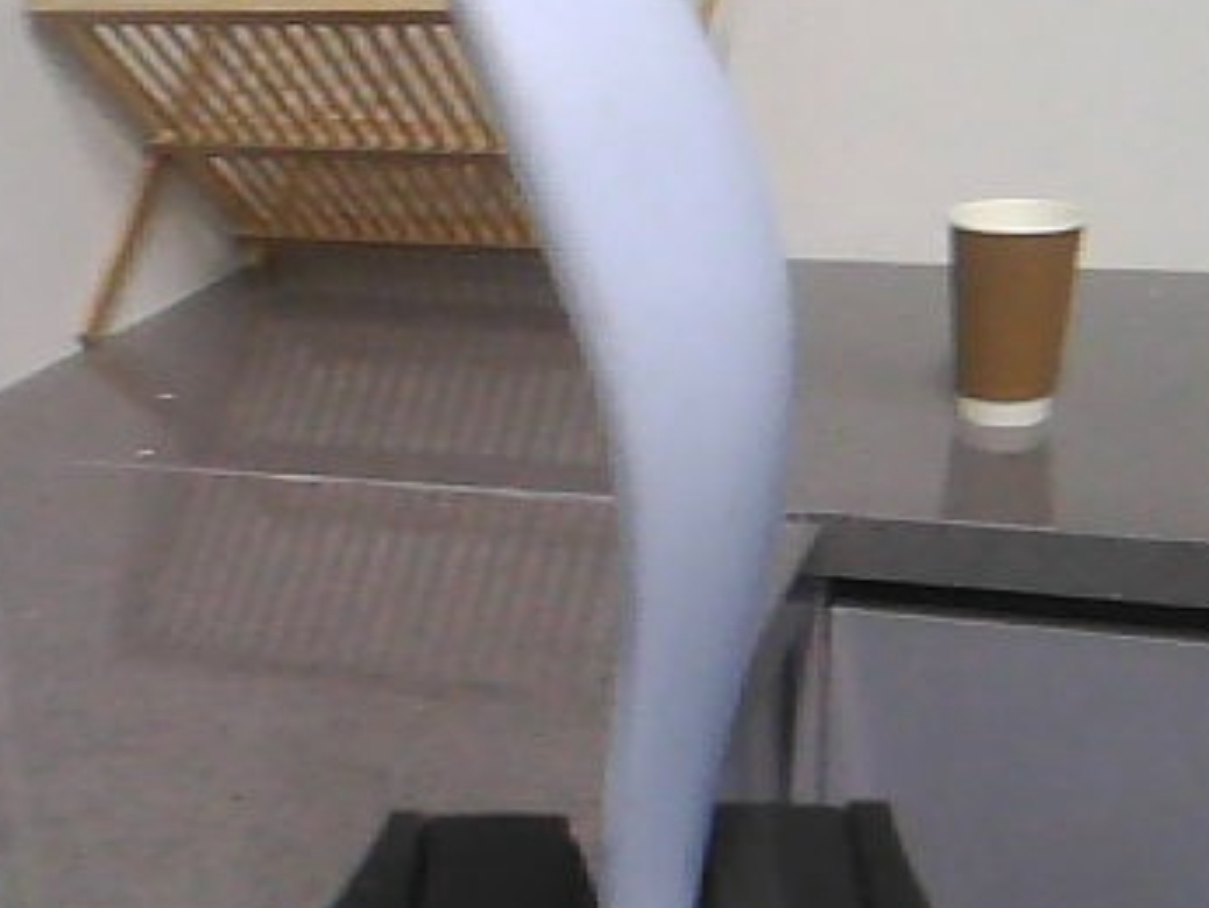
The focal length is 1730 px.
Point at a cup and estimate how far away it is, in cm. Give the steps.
Position in the image: (1011, 242)
Edges: (1016, 200), (1016, 424)
Size in the image = 424 - 200 = 224 px
True size ≈ 14.8 cm
Depth = focal length * true size / size in the image = 1730 * 14.8 / 224 = 114.3 cm
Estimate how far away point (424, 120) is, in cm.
132.9
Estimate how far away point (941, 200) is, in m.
1.507
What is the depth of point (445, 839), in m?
0.115
